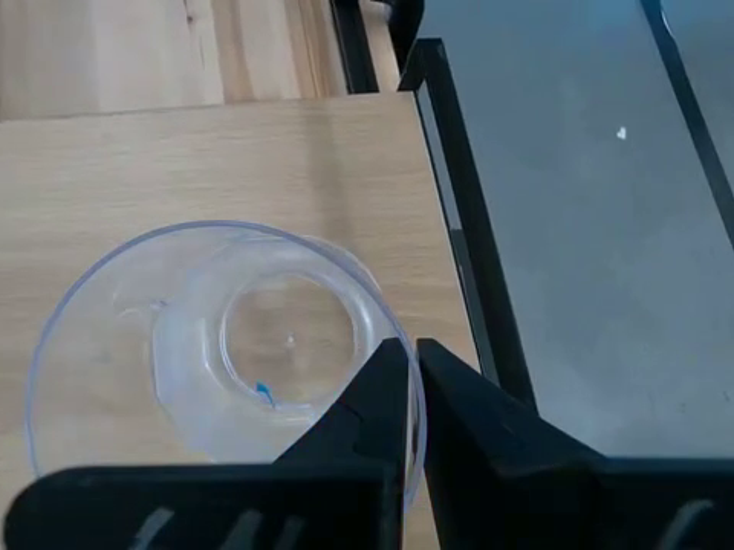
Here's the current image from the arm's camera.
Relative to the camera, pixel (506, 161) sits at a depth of 120.8cm.
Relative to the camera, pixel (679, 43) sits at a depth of 139.5cm.
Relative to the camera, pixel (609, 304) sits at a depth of 115.8cm.
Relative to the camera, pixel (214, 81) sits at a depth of 36.8cm.
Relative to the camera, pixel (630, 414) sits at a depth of 109.1cm.
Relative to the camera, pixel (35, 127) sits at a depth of 18.9cm.
